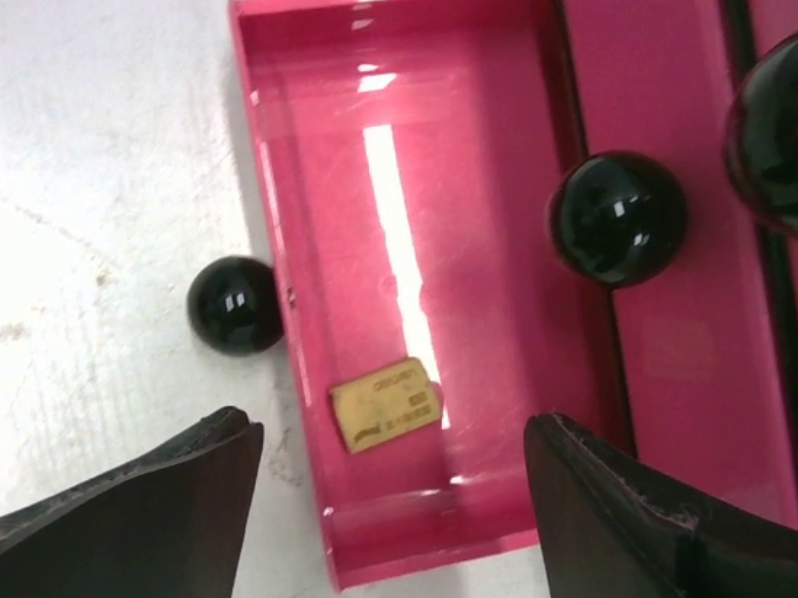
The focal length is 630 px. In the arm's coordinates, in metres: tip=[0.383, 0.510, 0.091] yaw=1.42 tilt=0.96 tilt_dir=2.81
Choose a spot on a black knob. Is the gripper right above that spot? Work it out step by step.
Black knob: pixel (618, 200)
Going straight down, the gripper lands at: (351, 412)
Gap right in the image ~ 0.040 m
Gap up in the image ~ 0.047 m
Image right, in the arm's axes = (cos(yaw), sin(yaw)) = (cos(1.42), sin(1.42)) = (0.150, 0.989)
Image up, in the arm's axes = (-sin(yaw), cos(yaw)) = (-0.989, 0.150)
Move = gap right * image right + gap up * image up = 0.040 * (0.150, 0.989) + 0.047 * (-0.989, 0.150) = (-0.040, 0.047) m
Target = tip + move = (0.383, 0.510) + (-0.040, 0.047) = (0.343, 0.557) m
Length of the move = sqrt((-0.040)**2 + 0.047**2) = 0.062 m
Lined up (within 0.02 m)? 0.062 >= 0.02, so no
